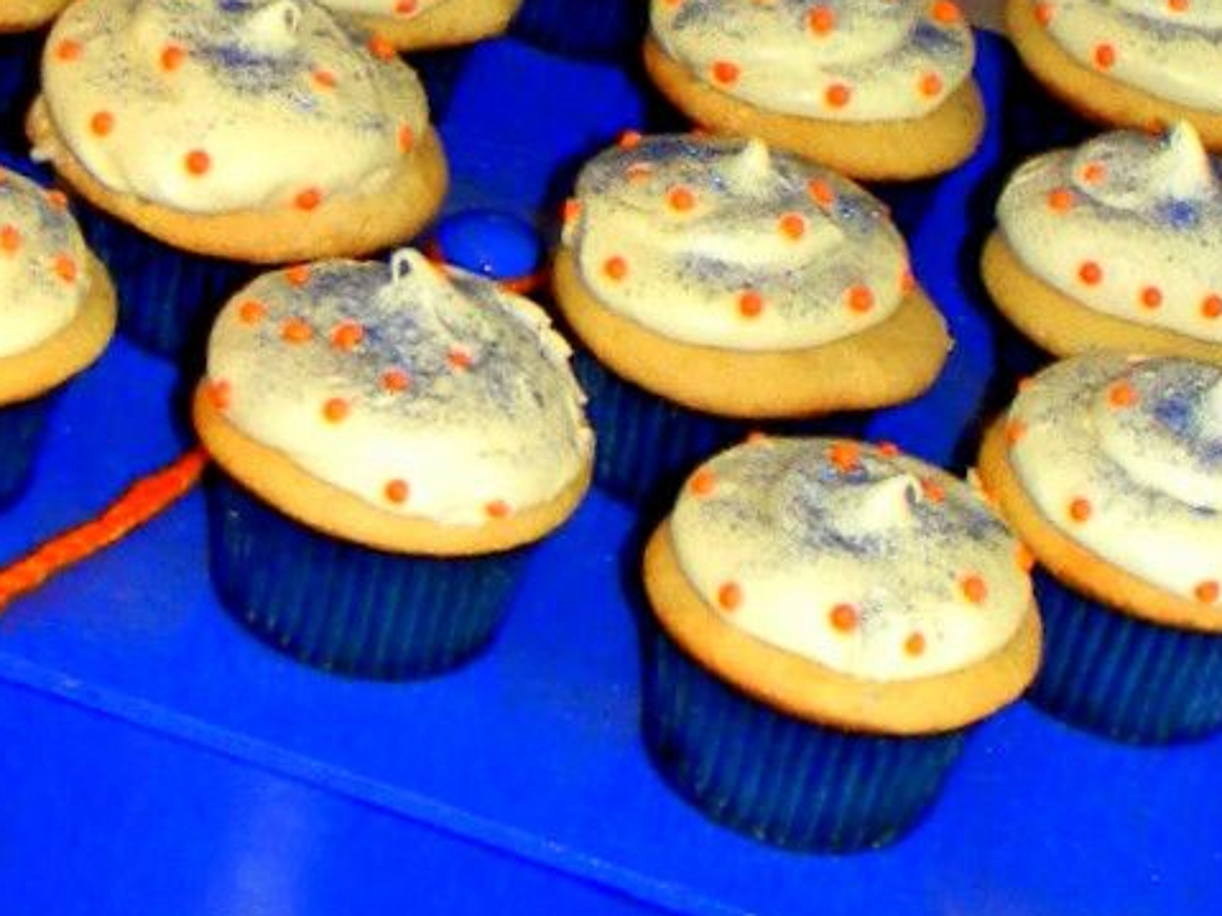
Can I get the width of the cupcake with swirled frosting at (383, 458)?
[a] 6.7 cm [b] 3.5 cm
[a]
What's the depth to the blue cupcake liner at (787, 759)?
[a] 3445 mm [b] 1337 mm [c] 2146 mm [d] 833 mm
[d]
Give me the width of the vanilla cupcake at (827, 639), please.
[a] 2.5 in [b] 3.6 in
[a]
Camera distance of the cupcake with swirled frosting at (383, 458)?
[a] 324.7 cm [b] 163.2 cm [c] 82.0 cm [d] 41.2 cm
[c]
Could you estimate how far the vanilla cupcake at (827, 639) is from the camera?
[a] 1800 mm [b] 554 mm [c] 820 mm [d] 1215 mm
[c]
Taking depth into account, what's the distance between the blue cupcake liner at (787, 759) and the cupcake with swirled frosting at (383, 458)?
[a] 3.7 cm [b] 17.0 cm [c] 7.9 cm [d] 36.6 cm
[c]
